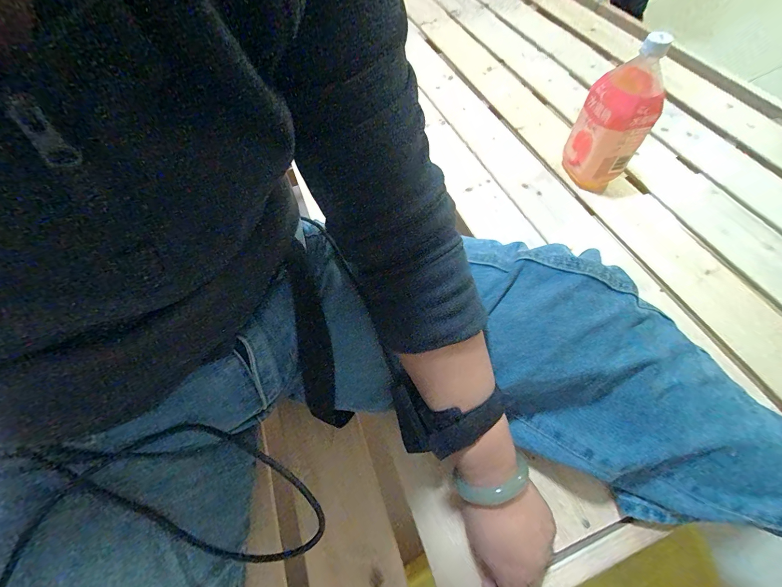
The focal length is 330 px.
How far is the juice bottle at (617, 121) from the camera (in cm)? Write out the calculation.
Edge pixels: (670, 34), (572, 182)
Real size ≈ 27.1 cm
Size in the image = √((670 - 572)² + (182 - 34)²) = 178 px
Depth = focal length × real size / size in the image = 330 × 27.1 / 178 = 50.2 cm
